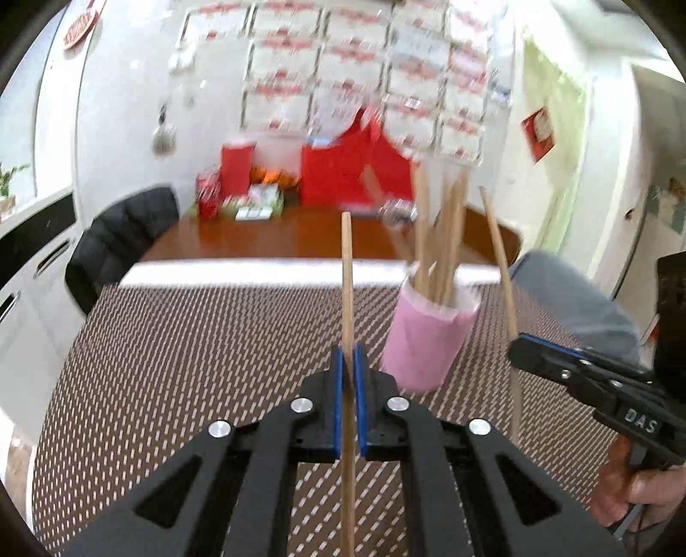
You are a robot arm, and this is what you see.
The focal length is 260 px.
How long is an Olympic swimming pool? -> 50 metres
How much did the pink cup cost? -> can't tell from the photo
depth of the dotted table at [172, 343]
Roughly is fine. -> The dotted table at [172, 343] lies at roughly 27cm from the camera.
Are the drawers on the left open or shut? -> The drawers are shut.
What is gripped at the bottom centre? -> a thin wooden stick
